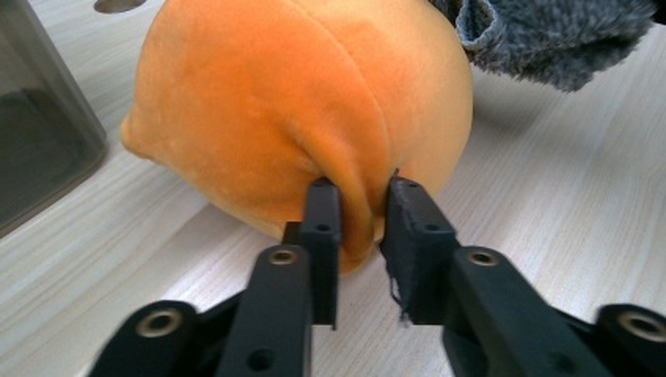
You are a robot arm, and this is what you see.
Pixel x=528, y=151 is how far from the camera?
7.8 in
How far is pixel x=204, y=292 from where the picture was taken?
5.9 in
If you measured straight from pixel x=329, y=220 to pixel x=528, y=248 with a ruler, what would you get?
5.0 in
